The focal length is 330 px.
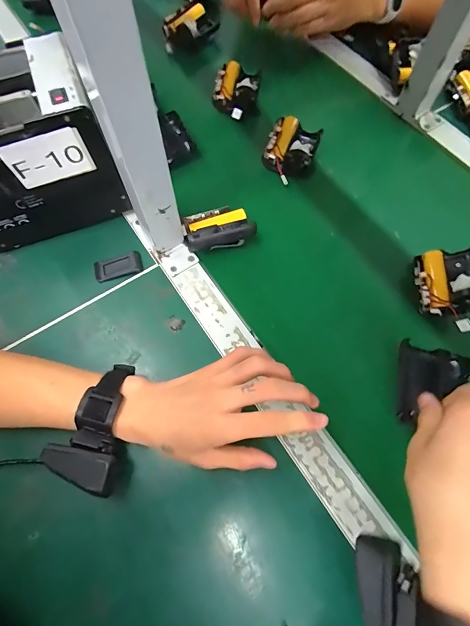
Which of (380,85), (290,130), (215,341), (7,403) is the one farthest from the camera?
(380,85)

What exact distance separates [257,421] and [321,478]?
107mm

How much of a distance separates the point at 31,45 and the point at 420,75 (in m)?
0.485

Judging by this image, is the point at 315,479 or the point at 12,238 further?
the point at 12,238

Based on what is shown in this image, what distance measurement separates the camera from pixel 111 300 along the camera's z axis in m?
0.393

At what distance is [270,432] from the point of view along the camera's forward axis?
27.0 centimetres

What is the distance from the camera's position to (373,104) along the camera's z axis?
27.28 inches

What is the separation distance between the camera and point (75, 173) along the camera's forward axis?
355 millimetres

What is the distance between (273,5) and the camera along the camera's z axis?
485mm

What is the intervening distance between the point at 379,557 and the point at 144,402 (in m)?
0.213

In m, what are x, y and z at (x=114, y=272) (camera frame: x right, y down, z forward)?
(-0.146, -0.049, 0.403)

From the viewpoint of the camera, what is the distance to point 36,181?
1.135 ft

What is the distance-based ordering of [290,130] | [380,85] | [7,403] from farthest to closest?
[380,85] → [290,130] → [7,403]

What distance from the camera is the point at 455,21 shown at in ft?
1.324

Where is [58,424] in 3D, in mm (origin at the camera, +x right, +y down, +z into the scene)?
(-164, 103, 309)

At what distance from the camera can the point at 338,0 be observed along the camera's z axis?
1.601 ft

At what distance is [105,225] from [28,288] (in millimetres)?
118

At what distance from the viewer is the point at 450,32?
1.354 ft

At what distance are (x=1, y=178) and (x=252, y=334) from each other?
0.997ft

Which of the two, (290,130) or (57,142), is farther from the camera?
(290,130)

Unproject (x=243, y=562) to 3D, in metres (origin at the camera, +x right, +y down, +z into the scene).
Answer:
(0.007, 0.221, 0.295)

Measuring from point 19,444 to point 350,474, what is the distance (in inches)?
12.61

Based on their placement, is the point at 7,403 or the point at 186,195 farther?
the point at 186,195
